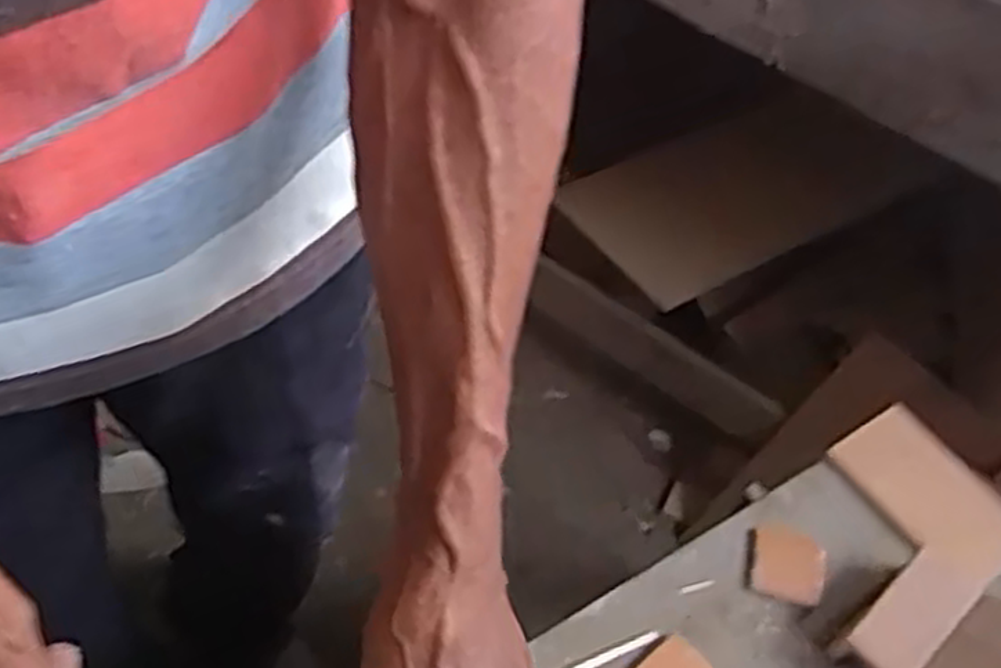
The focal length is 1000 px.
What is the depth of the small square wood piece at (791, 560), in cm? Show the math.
Edges: (786, 526), (786, 604)
True span ~ 4.5 cm
Apparent span = 604 - 526 = 78 px
Distance from the camera = focal length * true span / apparent span = 1000 * 4.5 / 78 = 57.7 cm
